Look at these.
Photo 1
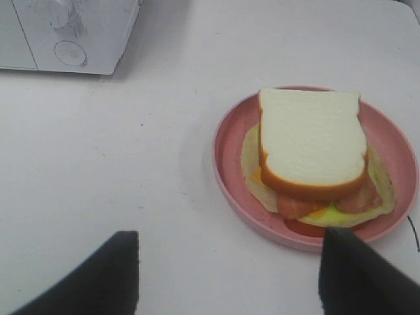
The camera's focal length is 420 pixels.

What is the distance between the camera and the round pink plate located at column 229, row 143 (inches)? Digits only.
17.6
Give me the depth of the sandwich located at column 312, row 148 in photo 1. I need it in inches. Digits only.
15.6
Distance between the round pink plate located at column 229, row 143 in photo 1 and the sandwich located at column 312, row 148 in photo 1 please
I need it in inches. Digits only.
3.6
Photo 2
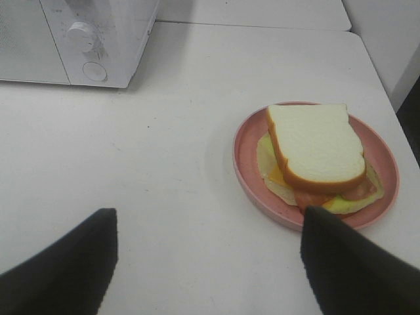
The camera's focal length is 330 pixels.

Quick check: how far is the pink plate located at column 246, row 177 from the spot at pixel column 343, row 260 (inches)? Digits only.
13.1
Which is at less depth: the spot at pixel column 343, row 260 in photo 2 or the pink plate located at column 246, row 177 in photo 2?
spot at pixel column 343, row 260 in photo 2
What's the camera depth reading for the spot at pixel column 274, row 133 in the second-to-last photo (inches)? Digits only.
16.0
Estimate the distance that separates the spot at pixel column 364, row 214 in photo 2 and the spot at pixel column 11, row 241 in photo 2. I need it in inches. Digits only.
15.8
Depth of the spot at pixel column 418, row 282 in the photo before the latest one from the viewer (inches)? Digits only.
14.7
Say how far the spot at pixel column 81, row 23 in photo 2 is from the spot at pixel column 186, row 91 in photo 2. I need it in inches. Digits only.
7.3
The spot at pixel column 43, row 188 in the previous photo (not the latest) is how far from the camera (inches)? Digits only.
17.2
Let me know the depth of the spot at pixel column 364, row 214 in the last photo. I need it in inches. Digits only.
15.1
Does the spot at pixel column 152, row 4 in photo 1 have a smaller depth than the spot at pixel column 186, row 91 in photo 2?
No
